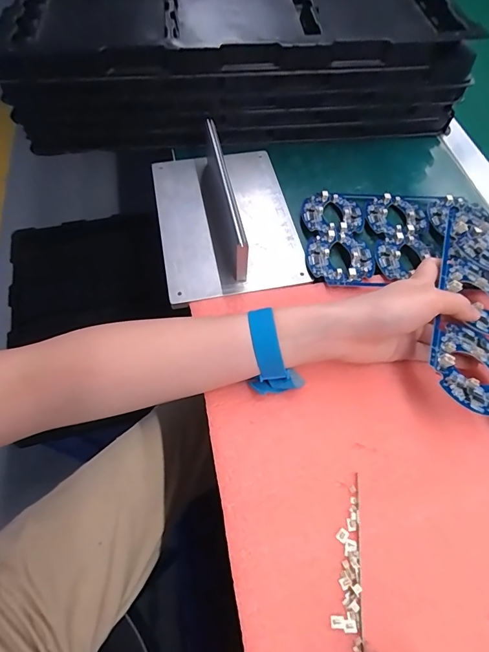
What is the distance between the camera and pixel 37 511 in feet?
1.421

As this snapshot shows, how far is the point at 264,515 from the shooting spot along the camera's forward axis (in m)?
0.255

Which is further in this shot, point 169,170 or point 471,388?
point 169,170

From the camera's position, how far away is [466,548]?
0.250 m

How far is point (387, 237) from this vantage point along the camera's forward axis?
38.2 centimetres

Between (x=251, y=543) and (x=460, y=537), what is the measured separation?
0.145m

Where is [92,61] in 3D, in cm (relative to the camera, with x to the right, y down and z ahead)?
(-15.9, -27.6, 38.3)

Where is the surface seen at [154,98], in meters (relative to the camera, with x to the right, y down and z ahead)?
(-0.101, -0.255, 0.412)

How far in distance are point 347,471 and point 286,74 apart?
1.333 feet

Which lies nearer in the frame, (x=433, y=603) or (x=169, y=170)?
(x=433, y=603)

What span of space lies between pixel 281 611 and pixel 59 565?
292mm

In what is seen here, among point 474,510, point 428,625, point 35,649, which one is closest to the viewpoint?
point 428,625

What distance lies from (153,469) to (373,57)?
54.6 cm

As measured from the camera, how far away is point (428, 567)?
0.803 ft

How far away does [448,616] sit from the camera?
0.756 feet

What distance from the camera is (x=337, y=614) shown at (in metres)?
0.230

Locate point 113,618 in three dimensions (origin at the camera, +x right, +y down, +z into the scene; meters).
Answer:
(-0.152, 0.338, 0.425)

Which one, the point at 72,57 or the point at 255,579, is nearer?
the point at 255,579

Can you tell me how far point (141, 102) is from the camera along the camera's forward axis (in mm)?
417

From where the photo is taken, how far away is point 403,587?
0.781ft

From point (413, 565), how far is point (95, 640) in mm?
378

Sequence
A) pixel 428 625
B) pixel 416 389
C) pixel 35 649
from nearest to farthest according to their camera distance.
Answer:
pixel 428 625 < pixel 416 389 < pixel 35 649

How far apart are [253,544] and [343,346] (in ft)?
0.500
